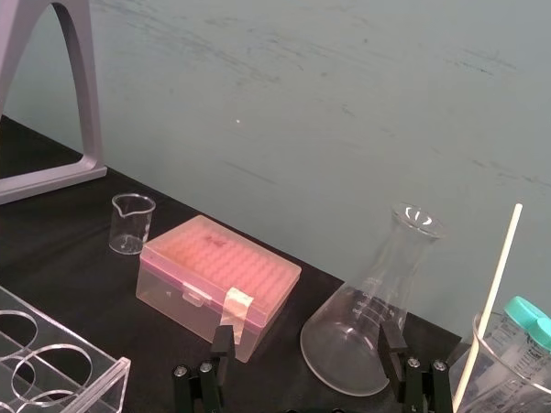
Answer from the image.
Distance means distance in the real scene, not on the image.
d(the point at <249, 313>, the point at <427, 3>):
20.8 inches
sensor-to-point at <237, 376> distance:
10.7 inches
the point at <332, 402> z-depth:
10.9 inches
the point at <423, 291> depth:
26.6 inches
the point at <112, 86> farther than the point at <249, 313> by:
19.7 inches
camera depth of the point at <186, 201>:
31.3 inches
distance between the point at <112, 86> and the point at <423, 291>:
29.7 inches
